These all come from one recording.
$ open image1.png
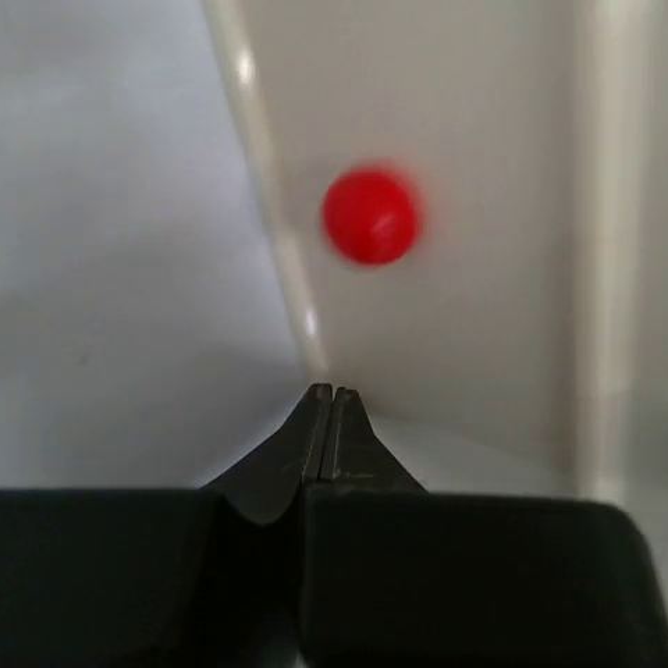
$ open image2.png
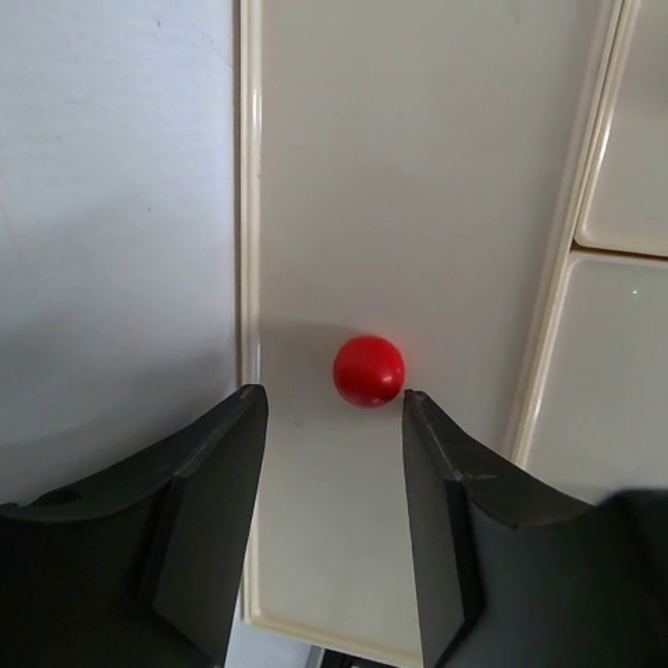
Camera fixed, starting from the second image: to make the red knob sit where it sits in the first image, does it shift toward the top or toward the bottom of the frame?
toward the top

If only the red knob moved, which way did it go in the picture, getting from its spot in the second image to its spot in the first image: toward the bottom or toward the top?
toward the top

